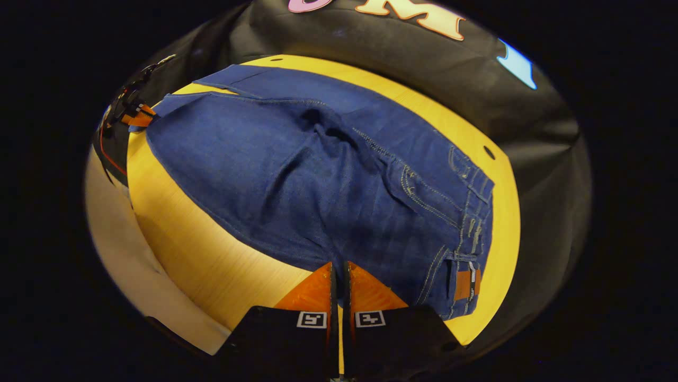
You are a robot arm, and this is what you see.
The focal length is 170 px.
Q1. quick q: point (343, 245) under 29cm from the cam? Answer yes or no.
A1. Yes.

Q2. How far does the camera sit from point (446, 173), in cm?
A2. Approx. 23.1cm.

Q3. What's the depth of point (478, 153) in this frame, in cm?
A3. Approx. 32.1cm.

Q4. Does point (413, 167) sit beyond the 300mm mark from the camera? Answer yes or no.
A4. No.

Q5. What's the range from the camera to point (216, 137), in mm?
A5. Approx. 200mm.

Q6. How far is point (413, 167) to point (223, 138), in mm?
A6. Approx. 285mm.

